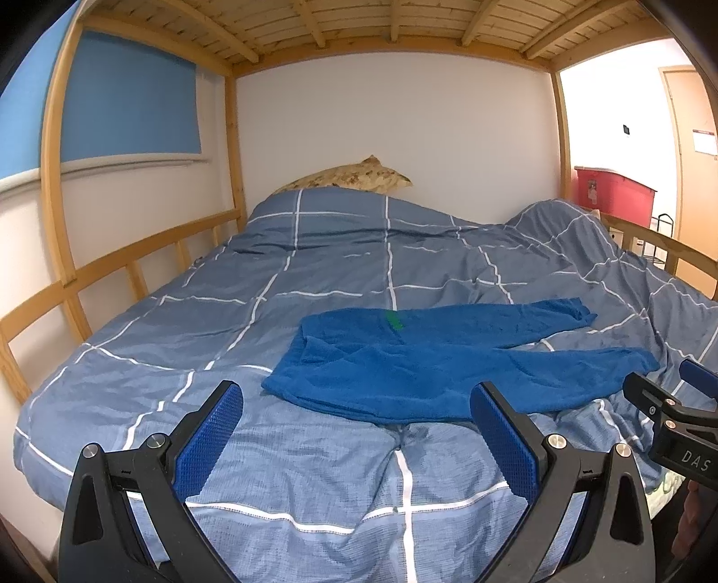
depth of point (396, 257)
81.9 cm

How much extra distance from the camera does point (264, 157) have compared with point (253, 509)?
113.7 cm

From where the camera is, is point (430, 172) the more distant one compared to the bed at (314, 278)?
yes

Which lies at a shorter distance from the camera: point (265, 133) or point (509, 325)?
point (509, 325)

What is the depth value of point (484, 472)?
21.7 cm

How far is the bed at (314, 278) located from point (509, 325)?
48.4 cm

